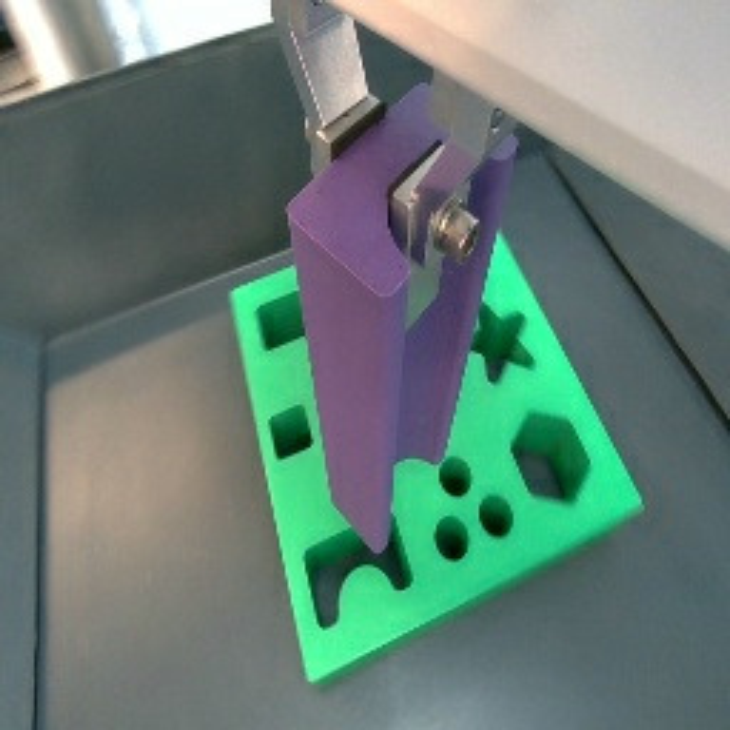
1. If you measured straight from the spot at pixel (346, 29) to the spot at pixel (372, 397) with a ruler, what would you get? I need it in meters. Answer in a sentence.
The distance separating the spot at pixel (346, 29) and the spot at pixel (372, 397) is roughly 0.078 m.
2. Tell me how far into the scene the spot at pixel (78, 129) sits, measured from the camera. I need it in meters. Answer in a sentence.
The range from the camera to the spot at pixel (78, 129) is 0.332 m.
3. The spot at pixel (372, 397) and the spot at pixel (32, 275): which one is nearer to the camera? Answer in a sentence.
Depth-wise, of the spot at pixel (372, 397) and the spot at pixel (32, 275), the nearer is the spot at pixel (372, 397).
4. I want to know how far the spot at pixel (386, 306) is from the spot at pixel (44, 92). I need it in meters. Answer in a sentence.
Measured in 3D, the distance from the spot at pixel (386, 306) to the spot at pixel (44, 92) is 0.344 m.
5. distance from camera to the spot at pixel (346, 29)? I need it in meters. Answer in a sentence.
From where the picture was taken, the spot at pixel (346, 29) is about 0.115 m away.
